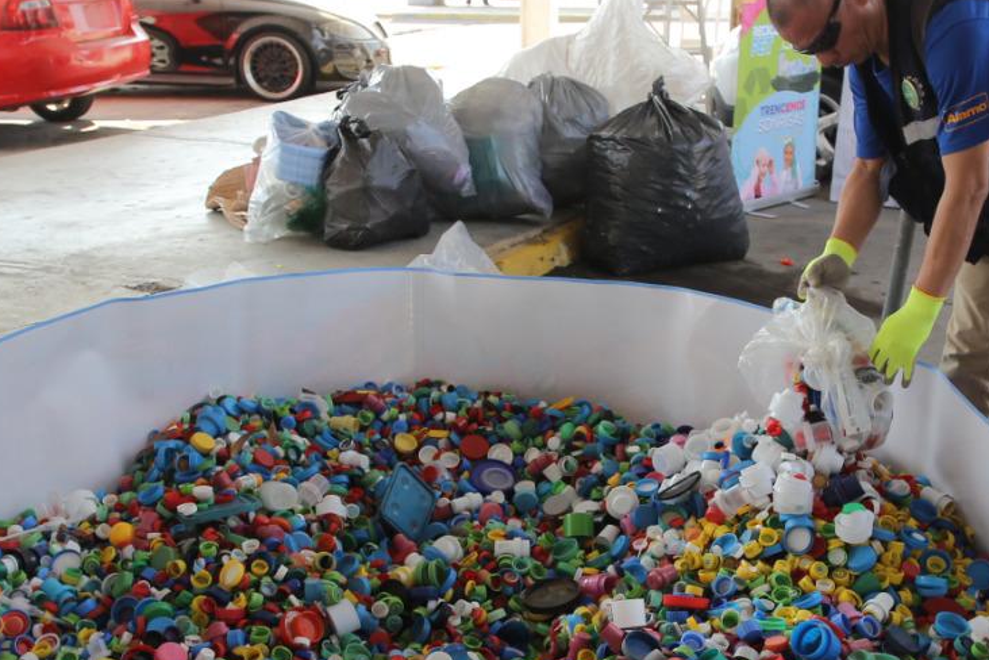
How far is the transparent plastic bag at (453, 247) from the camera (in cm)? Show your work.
Edge pixels: (407, 266), (498, 271)
Real span ≈ 32.8 cm
Span in pixels = √((498 - 407)² + (271 - 266)²) = 91 px
Focal length ≈ 1170 px
Depth = focal length · real span / span in pixels = 1170 · 32.8 / 91 = 421.7 cm
